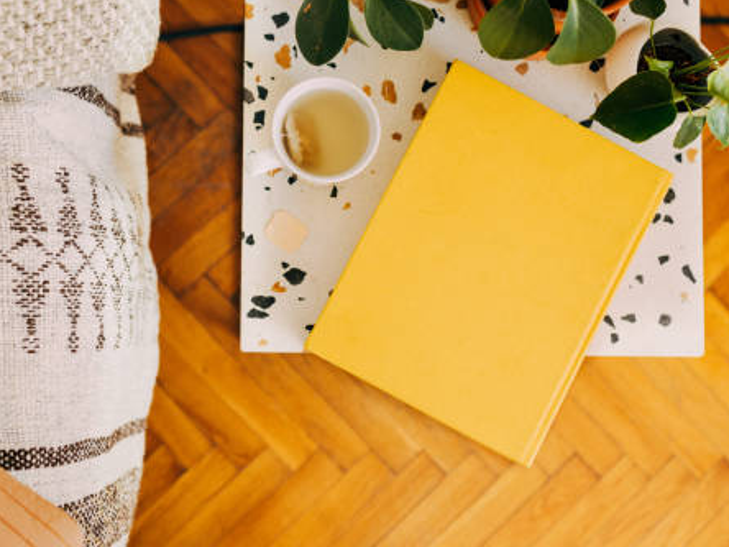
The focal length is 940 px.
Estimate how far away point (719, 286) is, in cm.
104.5
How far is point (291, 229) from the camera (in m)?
0.82
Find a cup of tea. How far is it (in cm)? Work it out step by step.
Position in the image: (320, 132)
Endpoints: (248, 165), (375, 109)
Size in pixels = √((375 − 248)² + (165 − 109)²) = 139 px
Actual size ≈ 11.6 cm
Depth = focal length × actual size ÷ size in pixels = 940 × 11.6 ÷ 139 = 78.4 cm
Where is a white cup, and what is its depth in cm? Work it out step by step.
Position in the image: (279, 120)
Endpoints: (248, 165), (373, 105)
Size in pixels = √((373 − 248)² + (165 − 105)²) = 139 px
Actual size ≈ 11.3 cm
Depth = focal length × actual size ÷ size in pixels = 940 × 11.3 ÷ 139 = 76.4 cm
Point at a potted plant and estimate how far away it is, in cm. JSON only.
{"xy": [711, 73], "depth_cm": 66.2}
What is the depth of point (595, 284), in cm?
76.6
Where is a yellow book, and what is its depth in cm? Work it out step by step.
Position in the image: (488, 262)
Endpoints: (422, 409), (557, 114)
Size in pixels = √((557 − 422)² + (409 − 114)²) = 324 px
Actual size ≈ 26.6 cm
Depth = focal length × actual size ÷ size in pixels = 940 × 26.6 ÷ 324 = 77.2 cm
